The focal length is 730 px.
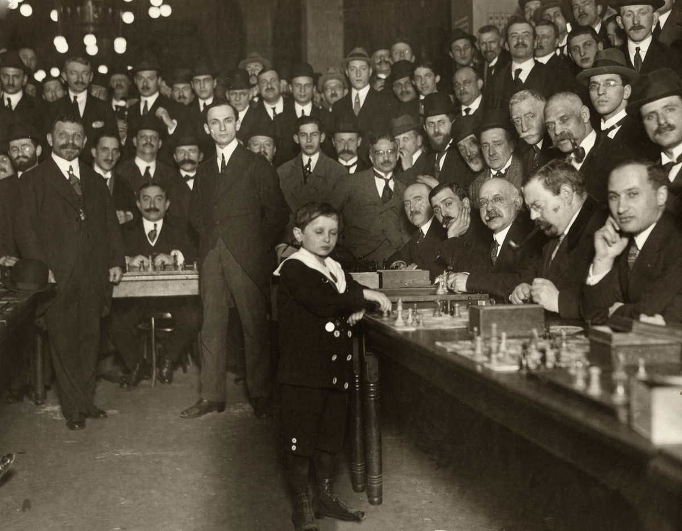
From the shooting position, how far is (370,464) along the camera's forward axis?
151 inches

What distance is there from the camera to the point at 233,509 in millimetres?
3818

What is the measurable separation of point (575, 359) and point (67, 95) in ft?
24.2

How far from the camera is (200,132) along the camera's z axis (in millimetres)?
8031

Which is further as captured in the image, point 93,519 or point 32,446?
point 32,446

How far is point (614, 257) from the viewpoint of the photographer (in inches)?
128

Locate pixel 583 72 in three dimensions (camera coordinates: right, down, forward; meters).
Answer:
(1.71, -1.36, 5.15)

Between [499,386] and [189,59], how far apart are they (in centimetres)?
1217

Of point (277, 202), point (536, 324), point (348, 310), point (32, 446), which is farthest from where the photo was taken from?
point (277, 202)

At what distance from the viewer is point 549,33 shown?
22.5 feet

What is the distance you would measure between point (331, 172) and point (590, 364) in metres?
5.19

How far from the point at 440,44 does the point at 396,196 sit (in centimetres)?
564

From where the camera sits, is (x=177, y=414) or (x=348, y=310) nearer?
(x=348, y=310)

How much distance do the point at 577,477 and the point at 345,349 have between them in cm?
128

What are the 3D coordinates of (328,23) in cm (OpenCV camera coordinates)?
(-22, -421, 1275)

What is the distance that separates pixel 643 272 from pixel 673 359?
107 cm

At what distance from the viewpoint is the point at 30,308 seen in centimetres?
533

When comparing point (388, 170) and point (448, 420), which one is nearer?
point (448, 420)

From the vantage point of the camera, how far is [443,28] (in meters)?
11.1

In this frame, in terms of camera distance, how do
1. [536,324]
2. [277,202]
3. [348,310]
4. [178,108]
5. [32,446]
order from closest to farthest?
[536,324] < [348,310] < [32,446] < [277,202] < [178,108]

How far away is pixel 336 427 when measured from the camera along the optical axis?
144 inches

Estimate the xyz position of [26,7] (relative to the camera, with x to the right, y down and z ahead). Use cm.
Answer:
(-492, -405, 1150)

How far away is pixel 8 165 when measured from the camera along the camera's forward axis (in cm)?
666
